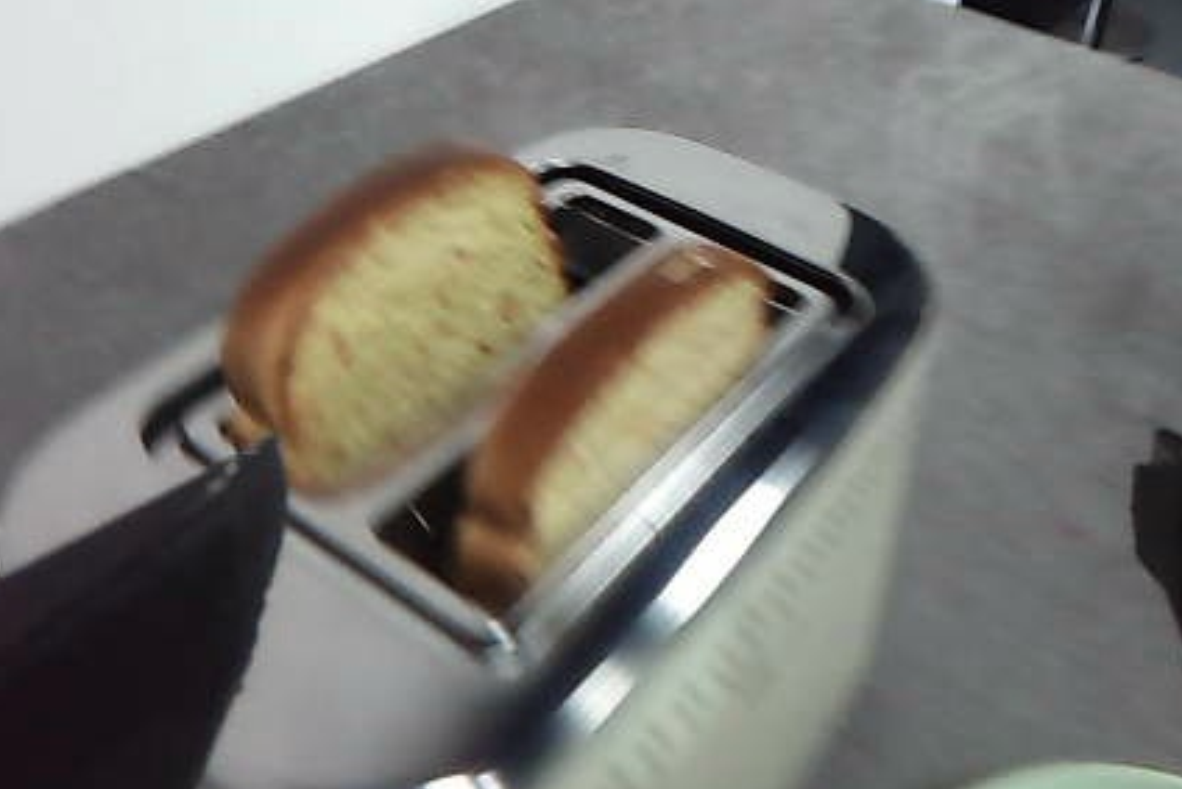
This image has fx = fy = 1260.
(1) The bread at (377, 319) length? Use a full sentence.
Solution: Measured end to end, the bread at (377, 319) is approximately 0.100 metres.
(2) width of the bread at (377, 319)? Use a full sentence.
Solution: The bread at (377, 319) is roughly 0.064 metres across.
